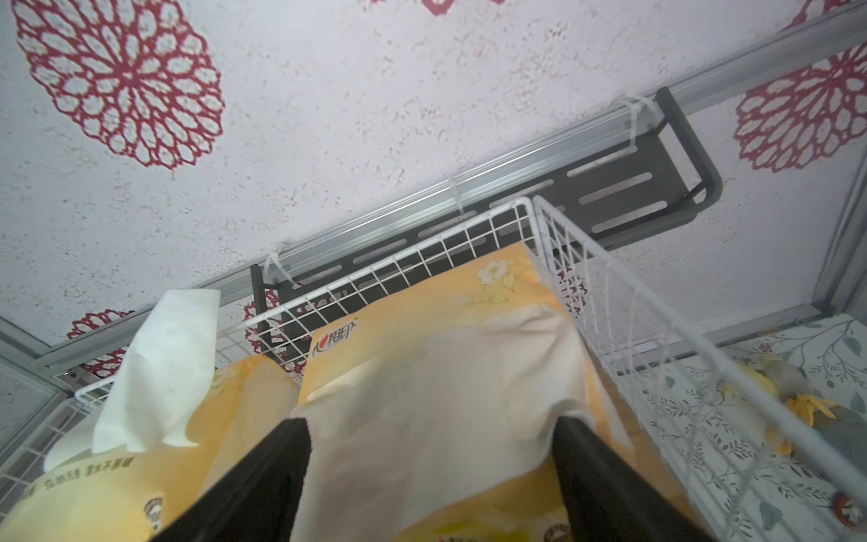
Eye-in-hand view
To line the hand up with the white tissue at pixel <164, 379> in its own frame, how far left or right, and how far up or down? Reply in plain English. Aligning the claw with the white tissue at pixel <164, 379> in the gripper's frame takes 129 millimeters left and 23 millimeters down.
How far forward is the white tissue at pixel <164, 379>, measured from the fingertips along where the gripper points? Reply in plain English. Depth-wise, along the approach, the white tissue at pixel <164, 379> lies in front of the fingers by 44 millimeters.
